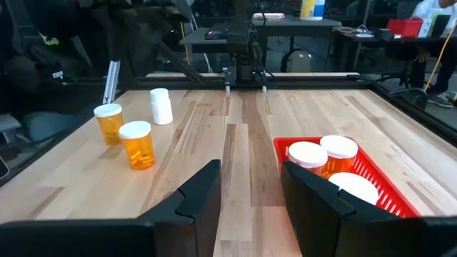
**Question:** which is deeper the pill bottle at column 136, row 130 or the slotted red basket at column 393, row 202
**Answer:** the pill bottle

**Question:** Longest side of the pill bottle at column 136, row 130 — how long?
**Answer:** 76 millimetres

